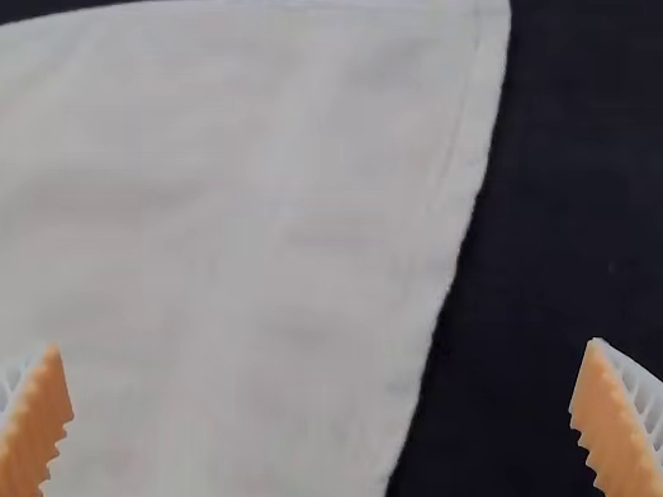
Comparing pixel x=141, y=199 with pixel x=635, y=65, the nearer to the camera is pixel x=635, y=65.
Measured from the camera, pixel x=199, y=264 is 0.257 metres away.
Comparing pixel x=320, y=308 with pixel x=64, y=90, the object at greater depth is pixel x=64, y=90.
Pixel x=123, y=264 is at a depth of 0.267 metres.
